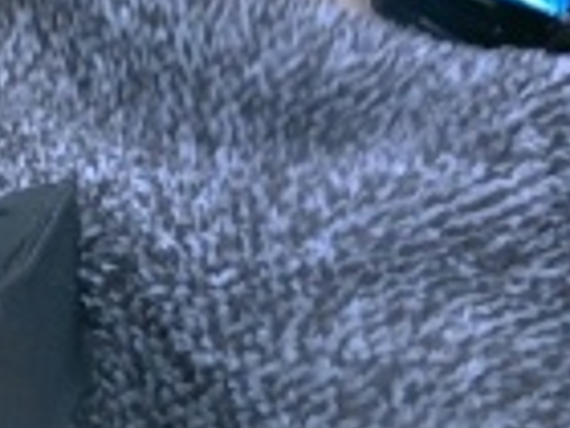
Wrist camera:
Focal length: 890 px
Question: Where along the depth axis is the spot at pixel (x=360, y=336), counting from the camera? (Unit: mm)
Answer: 97

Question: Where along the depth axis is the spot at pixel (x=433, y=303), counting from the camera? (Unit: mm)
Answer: 98

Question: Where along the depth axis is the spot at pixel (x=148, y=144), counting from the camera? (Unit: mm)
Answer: 117

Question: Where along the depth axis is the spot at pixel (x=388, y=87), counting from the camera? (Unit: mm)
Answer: 116

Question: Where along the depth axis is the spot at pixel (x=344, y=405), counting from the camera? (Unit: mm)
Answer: 93

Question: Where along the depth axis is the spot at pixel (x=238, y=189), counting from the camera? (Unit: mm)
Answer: 109

